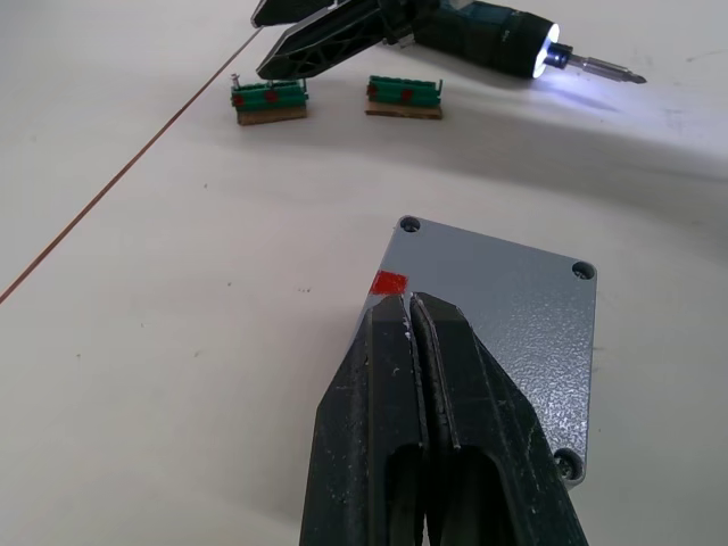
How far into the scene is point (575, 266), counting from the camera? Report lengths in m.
0.15 meters or so.

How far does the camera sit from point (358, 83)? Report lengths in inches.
Estimated at 12 inches.

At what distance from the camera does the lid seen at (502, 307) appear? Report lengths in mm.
142 millimeters from the camera.

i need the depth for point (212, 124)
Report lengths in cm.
Estimated at 28 centimeters.

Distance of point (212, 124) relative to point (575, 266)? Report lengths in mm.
About 228 millimeters apart.

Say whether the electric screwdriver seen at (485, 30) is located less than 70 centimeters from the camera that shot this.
Yes.

